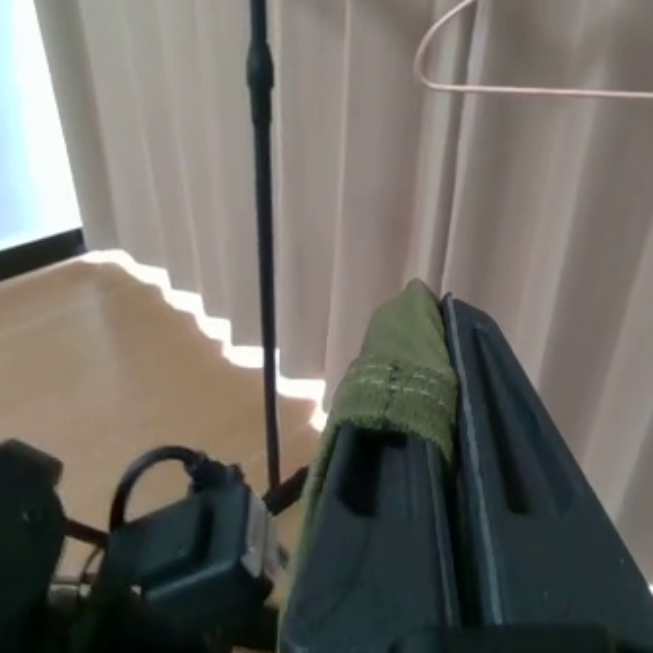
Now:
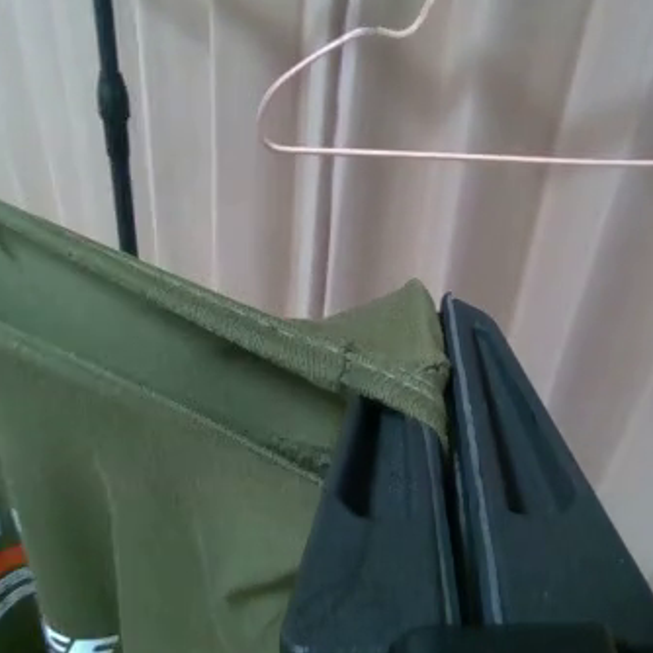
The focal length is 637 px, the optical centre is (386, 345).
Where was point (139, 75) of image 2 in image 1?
[276, 54]
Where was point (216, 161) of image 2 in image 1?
[343, 134]
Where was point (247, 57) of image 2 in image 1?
[380, 32]
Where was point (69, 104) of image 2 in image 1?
[209, 84]
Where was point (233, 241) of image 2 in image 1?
[354, 212]
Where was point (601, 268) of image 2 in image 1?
out of view
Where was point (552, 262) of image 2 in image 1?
out of view
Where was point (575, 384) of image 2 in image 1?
out of view
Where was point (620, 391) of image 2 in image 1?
out of view
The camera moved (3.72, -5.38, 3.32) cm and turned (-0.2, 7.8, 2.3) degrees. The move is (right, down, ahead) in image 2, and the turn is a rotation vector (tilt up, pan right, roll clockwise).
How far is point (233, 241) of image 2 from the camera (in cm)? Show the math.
Same point in image 1: (354, 212)
Lens distortion: small
With the camera's turn undone = (354, 212) rotated by (0.2, -7.8, -2.3) degrees = (260, 211)
Shift in y = 211 - 241 = -30 px
Pixels from centre = 211 - 345 = -134 px
Depth = (focal length * move down - pixels from centre * move ahead) / shift = (637 * (-5.38) - (-134) * 3.32) / (-30) = (-3427.06 - (-444.88)) / (-30) = -2982.18 / (-30) = 99.4 cm
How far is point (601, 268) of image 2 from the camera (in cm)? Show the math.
Same point in image 1: out of view, so can't triangulate
Estimated depth ~ 74.7 cm
